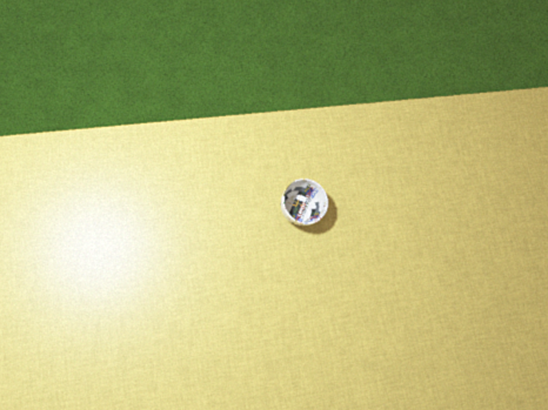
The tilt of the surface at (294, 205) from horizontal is 0°.
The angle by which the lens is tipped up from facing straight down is 18°.
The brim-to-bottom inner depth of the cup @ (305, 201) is 5.3 cm.
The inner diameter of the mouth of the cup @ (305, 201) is 7.3 cm.
